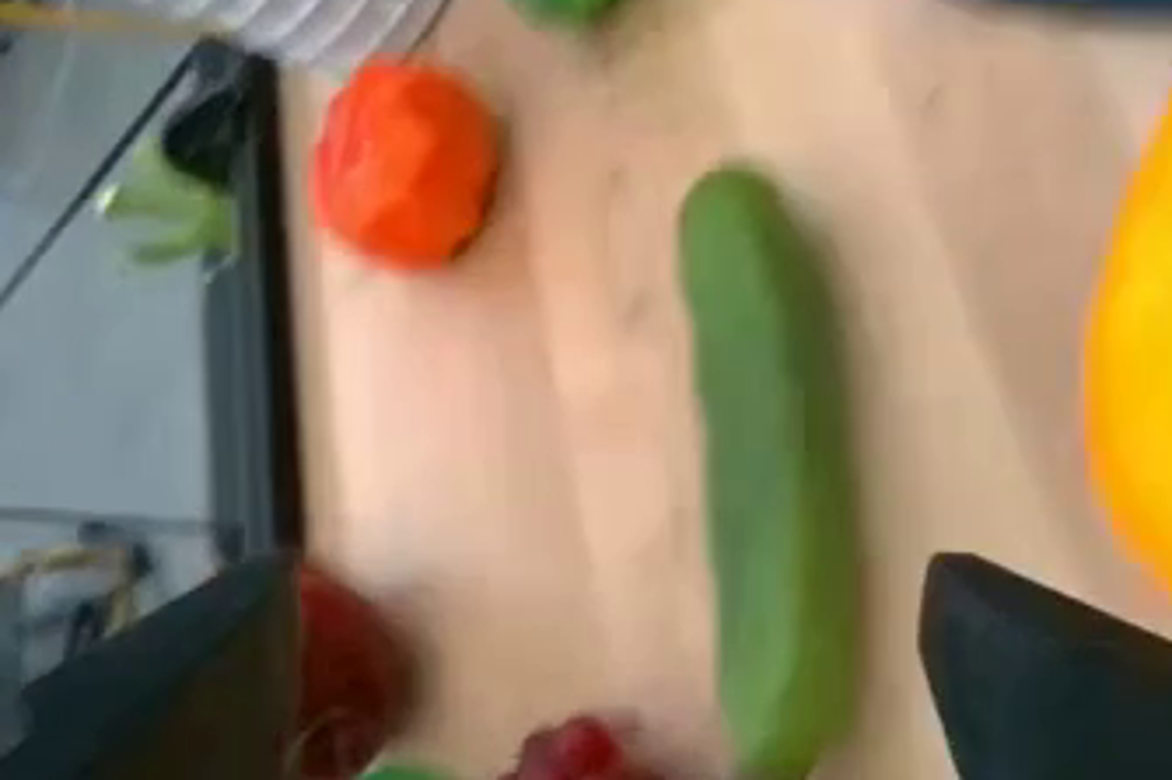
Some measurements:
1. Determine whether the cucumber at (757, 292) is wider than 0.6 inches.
Yes.
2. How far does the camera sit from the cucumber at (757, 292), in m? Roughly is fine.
Roughly 0.29 meters from the viewpoint.
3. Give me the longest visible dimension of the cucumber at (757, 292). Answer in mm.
About 156 millimeters, I think.
